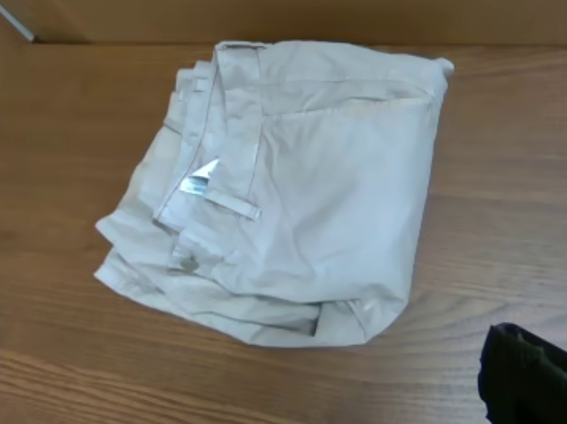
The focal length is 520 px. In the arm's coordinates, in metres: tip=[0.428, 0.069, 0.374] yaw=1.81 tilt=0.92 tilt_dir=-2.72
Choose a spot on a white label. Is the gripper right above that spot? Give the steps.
White label: pixel (192, 185)
Going straight down, the gripper lands at: (345, 393)
Offset right in the picture ≈ -0.124 m
Offset up in the picture ≈ 0.176 m
Picture right, in the arm's axes = (cos(yaw), sin(yaw)) = (cos(1.81), sin(1.81)) = (-0.237, 0.972)
Picture up, in the arm's axes = (-sin(yaw), cos(yaw)) = (-0.972, -0.237)
Move = offset right × picture right + offset up × picture up = -0.124 × (-0.237, 0.972) + 0.176 × (-0.972, -0.237) = (-0.142, -0.162) m
Target = tip + move = (0.428, 0.069) + (-0.142, -0.162) = (0.286, -0.093) m
Distance to move = √((-0.142)² + (-0.162)²) = 0.215 m
Lined up (within 0.02 m)? 0.215 ≥ 0.02, so no
